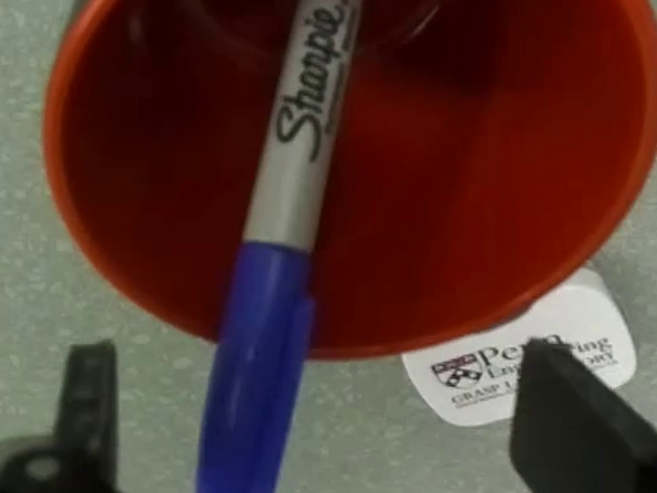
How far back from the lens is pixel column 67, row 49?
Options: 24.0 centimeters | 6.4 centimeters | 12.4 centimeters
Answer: 12.4 centimeters
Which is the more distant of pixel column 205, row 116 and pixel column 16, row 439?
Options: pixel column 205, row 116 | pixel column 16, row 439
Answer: pixel column 16, row 439
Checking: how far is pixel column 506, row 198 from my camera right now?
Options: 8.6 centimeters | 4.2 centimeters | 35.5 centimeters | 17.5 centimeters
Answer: 17.5 centimeters
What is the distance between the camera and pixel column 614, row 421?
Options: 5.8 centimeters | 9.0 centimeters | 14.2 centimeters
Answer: 14.2 centimeters
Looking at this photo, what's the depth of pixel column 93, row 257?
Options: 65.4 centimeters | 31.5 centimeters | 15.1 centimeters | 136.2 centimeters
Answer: 15.1 centimeters
